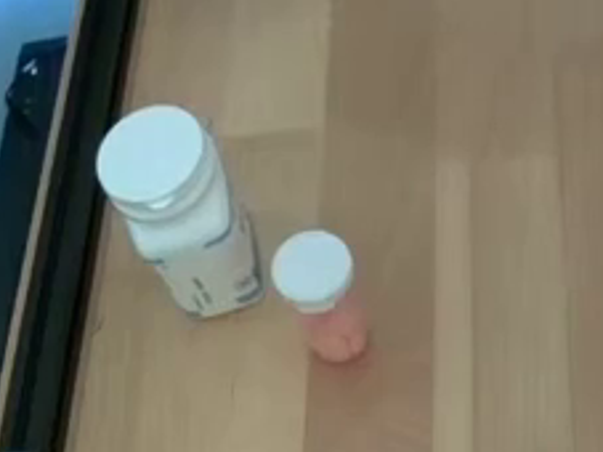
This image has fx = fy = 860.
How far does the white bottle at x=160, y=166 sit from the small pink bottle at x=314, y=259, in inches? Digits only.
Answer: 2.4
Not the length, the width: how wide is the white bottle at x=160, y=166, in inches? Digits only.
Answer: 1.5
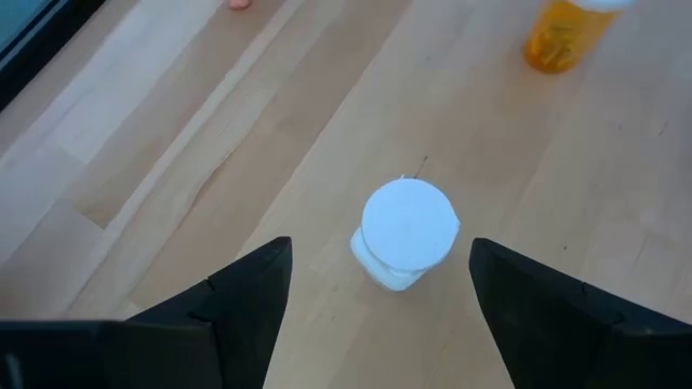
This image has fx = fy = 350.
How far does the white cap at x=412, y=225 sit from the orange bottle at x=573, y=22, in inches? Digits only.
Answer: 6.7
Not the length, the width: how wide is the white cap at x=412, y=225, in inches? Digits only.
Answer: 1.5
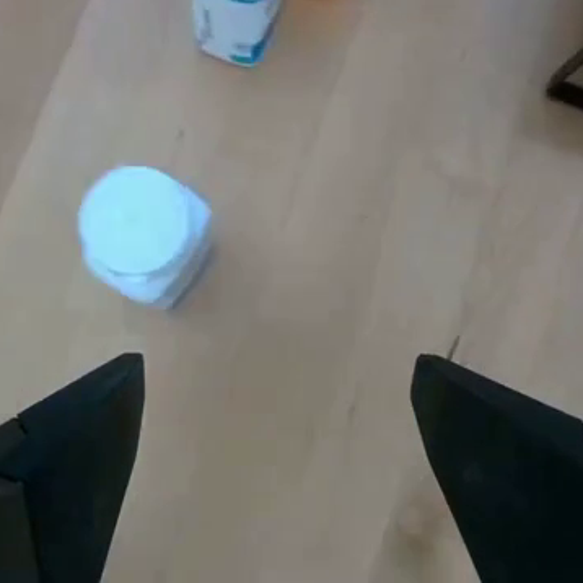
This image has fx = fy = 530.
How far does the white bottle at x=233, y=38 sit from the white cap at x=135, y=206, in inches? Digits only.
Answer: 4.8
